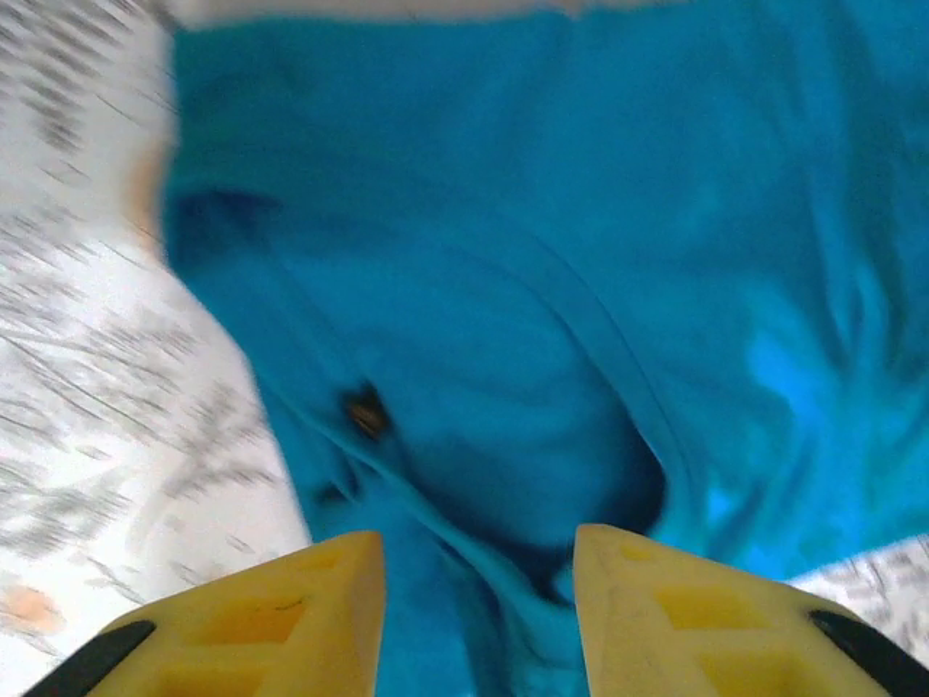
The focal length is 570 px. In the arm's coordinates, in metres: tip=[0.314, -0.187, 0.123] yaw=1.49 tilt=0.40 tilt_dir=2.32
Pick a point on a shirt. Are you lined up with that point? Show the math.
Shirt: pixel (581, 218)
Spot straight below the gripper: (398, 410)
Error right in the image ≈ 0.061 m
Error up in the image ≈ 0.060 m
Image right, in the arm's axes = (cos(yaw), sin(yaw)) = (cos(1.49), sin(1.49)) = (0.081, 0.997)
Image up, in the arm's axes = (-sin(yaw), cos(yaw)) = (-0.997, 0.081)
Move = error right × image right + error up × image up = 0.061 × (0.081, 0.997) + 0.060 × (-0.997, 0.081) = (-0.055, 0.066) m
New position = tip + move = (0.314, -0.187) + (-0.055, 0.066) = (0.259, -0.121) m
Length of the move = √((-0.055)² + 0.066²) = 0.086 m
Lined up (within 0.02 m)? 0.086 ≥ 0.02, so no
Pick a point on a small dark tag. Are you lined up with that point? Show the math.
Small dark tag: pixel (366, 414)
Spot straight below the gripper: (398, 410)
Error right in the image ≈ -0.011 m
Error up in the image ≈ 0.000 m
Image right, in the arm's axes = (cos(yaw), sin(yaw)) = (cos(1.49), sin(1.49)) = (0.081, 0.997)
Image up, in the arm's axes = (-sin(yaw), cos(yaw)) = (-0.997, 0.081)
Move = error right × image right + error up × image up = -0.011 × (0.081, 0.997) + 0.000 × (-0.997, 0.081) = (-0.001, -0.011) m
New position = tip + move = (0.314, -0.187) + (-0.001, -0.011) = (0.313, -0.198) m
Length of the move = √((-0.001)² + (-0.011)²) = 0.011 m
Lined up (within 0.02 m)? 0.011 < 0.02, so yes
